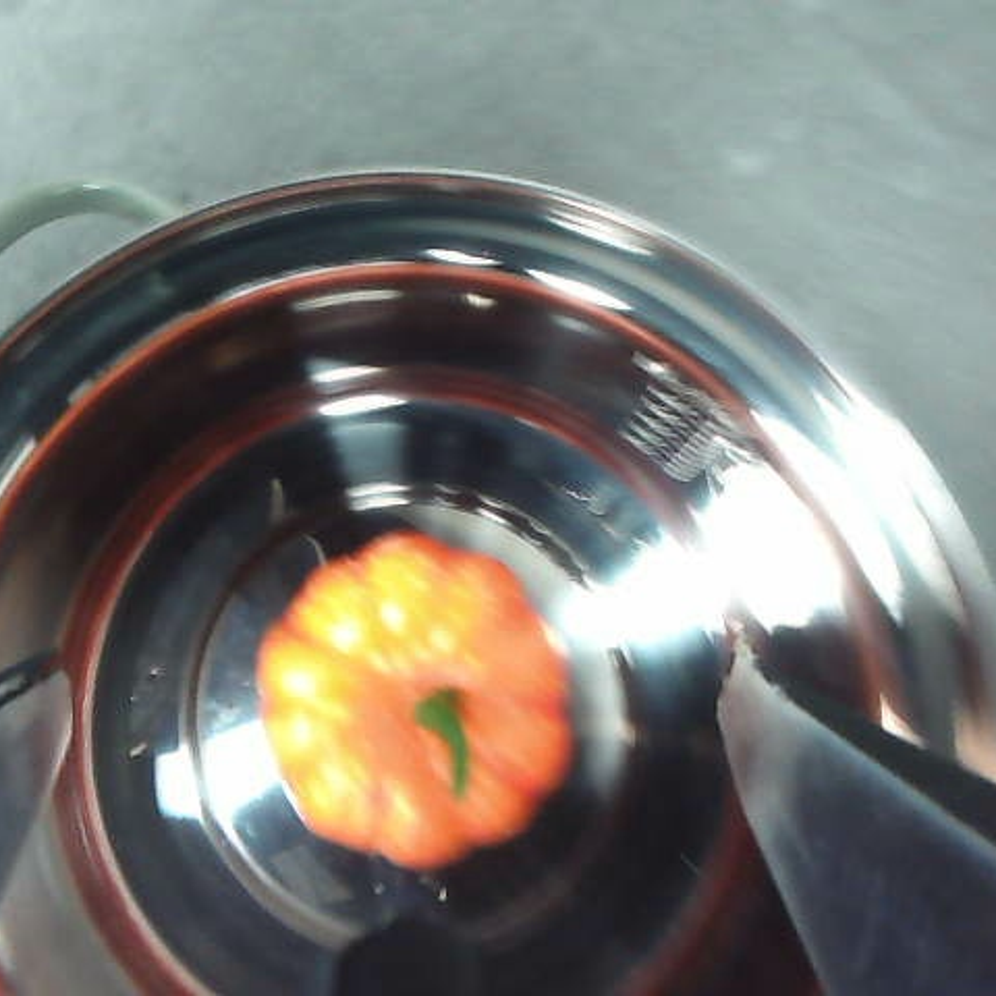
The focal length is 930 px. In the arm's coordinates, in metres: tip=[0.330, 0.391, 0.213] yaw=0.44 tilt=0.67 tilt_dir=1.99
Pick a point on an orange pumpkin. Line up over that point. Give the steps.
Orange pumpkin: pixel (413, 729)
Where the gripper would land: (389, 715)
Error right in the picture ≈ 0.006 m
Error up in the picture ≈ -0.004 m
Picture right, in the arm's axes = (cos(yaw), sin(yaw)) = (cos(0.44), sin(0.44)) = (0.905, 0.426)
Picture up, in the arm's axes = (-sin(yaw), cos(yaw)) = (-0.426, 0.905)
Move = error right × picture right + error up × picture up = 0.006 × (0.905, 0.426) + (-0.004) × (-0.426, 0.905) = (0.007, -0.001) m
Target = tip + move = (0.330, 0.391) + (0.007, -0.001) = (0.337, 0.390) m
Length of the move = √(0.007² + (-0.001)²) = 0.007 m
Lined up to begin with (within 0.02 m)? 0.007 < 0.02, so yes
